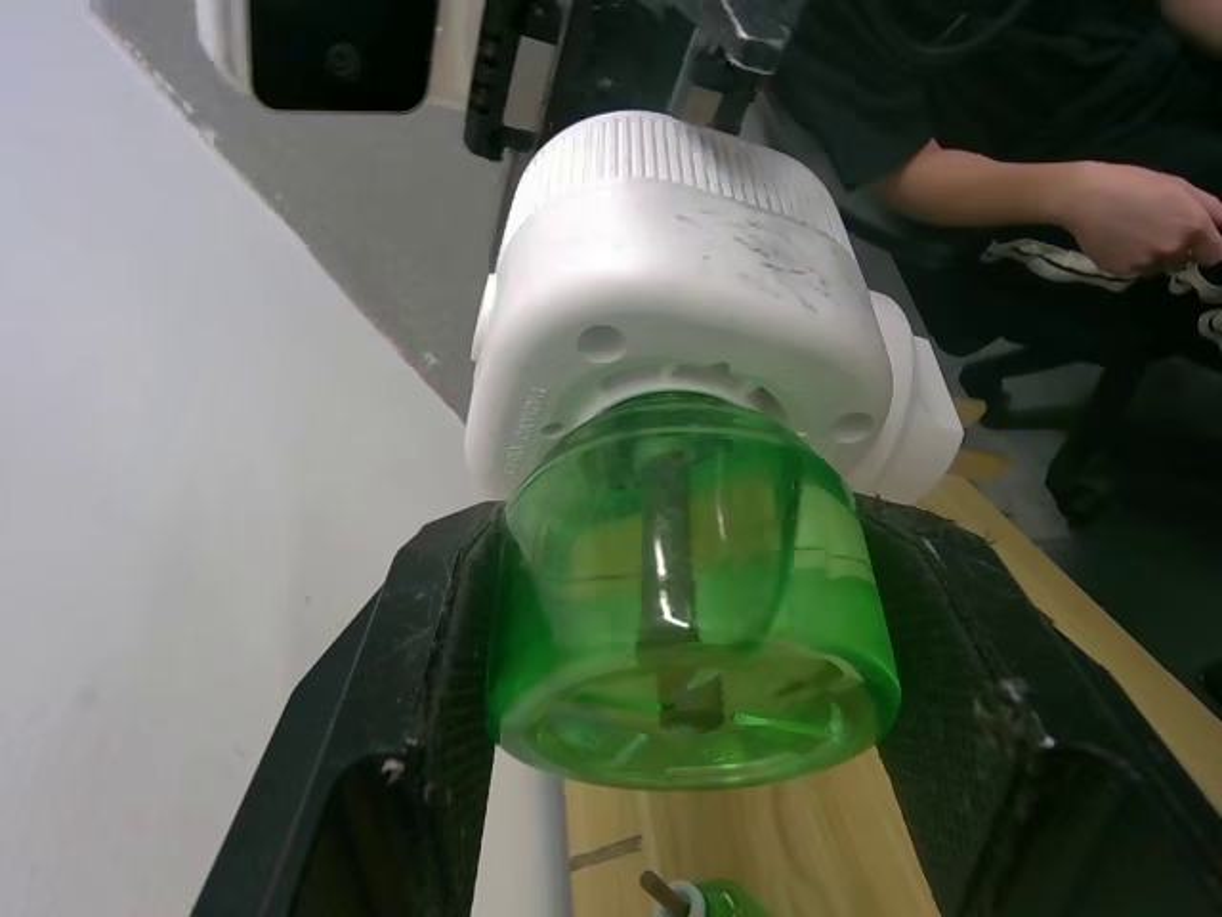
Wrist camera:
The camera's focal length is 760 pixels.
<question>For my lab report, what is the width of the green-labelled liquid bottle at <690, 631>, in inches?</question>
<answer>I'd estimate 1.5 inches.</answer>
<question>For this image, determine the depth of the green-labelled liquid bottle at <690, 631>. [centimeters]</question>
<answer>About 6.6 centimeters from the camera.</answer>
